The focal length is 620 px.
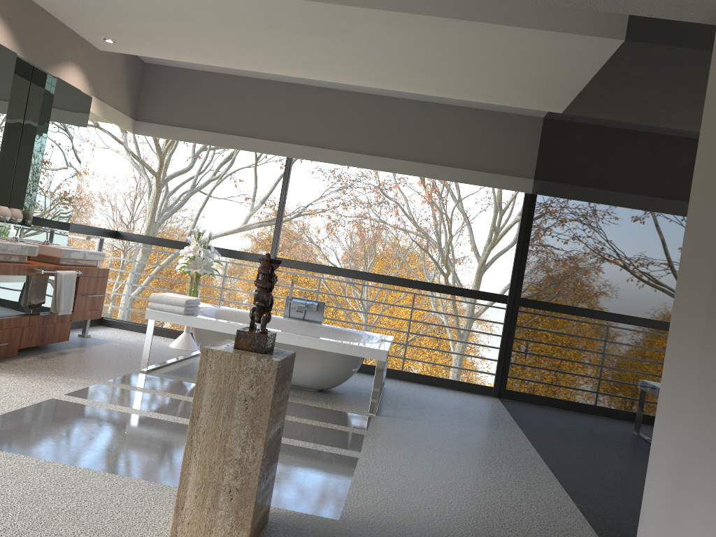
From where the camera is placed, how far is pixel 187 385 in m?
4.71

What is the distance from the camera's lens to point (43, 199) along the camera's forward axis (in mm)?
5483

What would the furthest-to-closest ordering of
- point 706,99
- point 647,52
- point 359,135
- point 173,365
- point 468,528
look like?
point 359,135 → point 173,365 → point 647,52 → point 468,528 → point 706,99

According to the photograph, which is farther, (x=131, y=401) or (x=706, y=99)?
(x=131, y=401)

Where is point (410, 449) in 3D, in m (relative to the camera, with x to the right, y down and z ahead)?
(0.33, 1.19, 3.94)

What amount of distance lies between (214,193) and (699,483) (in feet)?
25.3

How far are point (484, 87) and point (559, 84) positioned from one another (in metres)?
0.65

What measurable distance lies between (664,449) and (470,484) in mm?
1283

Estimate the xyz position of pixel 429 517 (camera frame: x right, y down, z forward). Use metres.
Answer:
(0.33, 1.17, 2.86)

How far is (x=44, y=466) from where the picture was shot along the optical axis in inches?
106

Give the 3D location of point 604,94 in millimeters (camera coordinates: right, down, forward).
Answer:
(1673, -1142, 4210)

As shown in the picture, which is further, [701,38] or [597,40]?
[597,40]

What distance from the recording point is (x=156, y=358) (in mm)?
5589

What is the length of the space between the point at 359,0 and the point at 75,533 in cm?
344

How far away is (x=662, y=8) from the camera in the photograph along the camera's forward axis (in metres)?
2.51

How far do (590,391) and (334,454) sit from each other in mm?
1487

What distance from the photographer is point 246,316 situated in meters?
6.01

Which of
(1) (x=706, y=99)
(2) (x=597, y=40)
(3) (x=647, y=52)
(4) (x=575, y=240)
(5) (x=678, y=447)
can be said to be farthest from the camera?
(4) (x=575, y=240)

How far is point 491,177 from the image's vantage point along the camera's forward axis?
657cm

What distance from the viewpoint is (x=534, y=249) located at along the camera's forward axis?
230 inches

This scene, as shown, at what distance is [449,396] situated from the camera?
612cm

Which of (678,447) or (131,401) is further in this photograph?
(131,401)

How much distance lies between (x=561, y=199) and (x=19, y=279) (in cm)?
427
